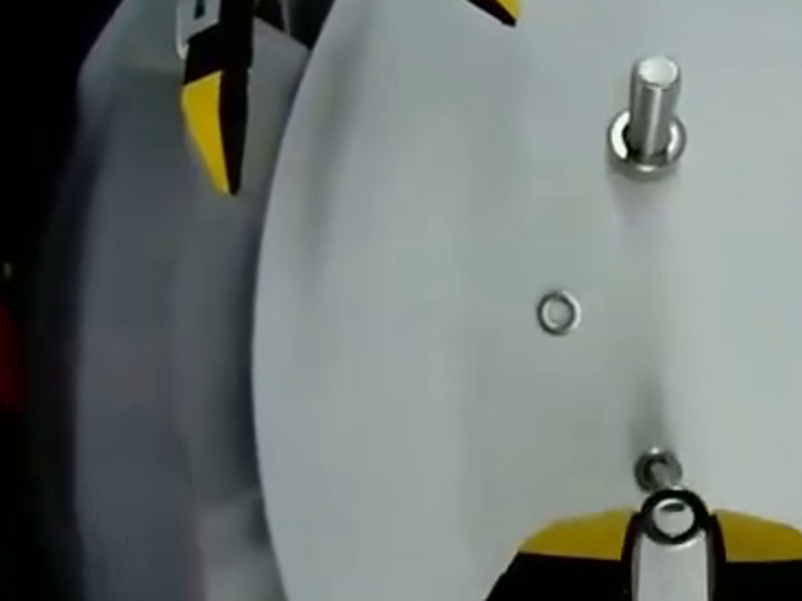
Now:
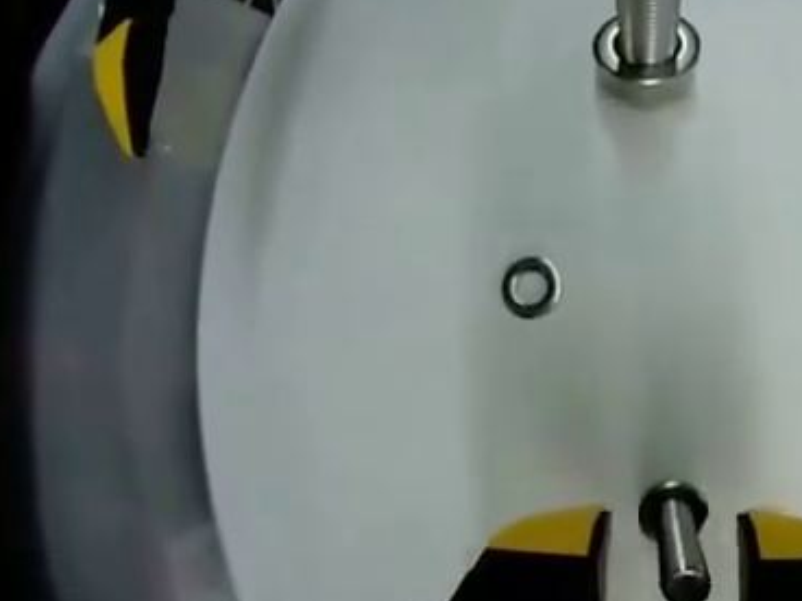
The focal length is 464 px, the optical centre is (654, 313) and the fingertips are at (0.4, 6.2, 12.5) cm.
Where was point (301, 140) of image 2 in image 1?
[352, 179]
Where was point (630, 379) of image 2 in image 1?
[631, 395]
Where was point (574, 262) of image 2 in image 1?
[588, 297]
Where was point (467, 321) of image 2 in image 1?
[499, 340]
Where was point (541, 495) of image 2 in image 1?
[559, 495]
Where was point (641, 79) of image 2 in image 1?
[642, 165]
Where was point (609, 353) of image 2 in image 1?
[612, 367]
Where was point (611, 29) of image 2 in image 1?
[620, 120]
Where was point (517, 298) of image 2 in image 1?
[547, 320]
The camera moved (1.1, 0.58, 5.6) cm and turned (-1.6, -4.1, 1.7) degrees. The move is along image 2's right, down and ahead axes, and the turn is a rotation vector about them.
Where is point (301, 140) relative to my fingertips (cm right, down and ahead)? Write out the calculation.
Same point in image 1: (352, 179)
Lens distortion: too large to triangulate
Depth ≈ 15.3 cm
Right of the camera ≈ -15.9 cm
Down from the camera ≈ -7.8 cm
From the fingertips = (right, down, depth) - fingertips = (-15.9, -7.8, 15.3) - (0.4, 6.2, 12.5) = (-16.3, -14.0, 2.8) cm
Between the fingers? no
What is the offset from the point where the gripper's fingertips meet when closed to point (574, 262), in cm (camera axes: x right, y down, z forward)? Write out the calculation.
Same point in image 1: (588, 297)
Lens distortion: small
With the camera's turn undone = (588, 297) rotated by (1.6, 4.1, -1.7) degrees = (621, 286)
Shift in x = 621 - 574 = 47 px
Pixels from centre = 621 - 654 = -33 px
Depth = (focal length × move right - pixels from centre × move ahead) / shift = (464 × 1.1 - (-33) × 5.6) / 47 = (510.4 - (-184.8)) / 47 = 695.2 / 47 = 14.8 cm
Right of the camera = (x - centre x) × depth / focal length = (574 - 654) × 14.8 / 464 = -2.6 cm
Down from the camera = (y - centre y) × depth / focal length = (262 - 313) × 14.8 / 464 = -1.6 cm
From the fingertips = (right, down, depth) - fingertips = (-2.6, -1.6, 14.8) - (0.4, 6.2, 12.5) = (-3.0, -7.8, 2.3) cm
Between the fingers? no
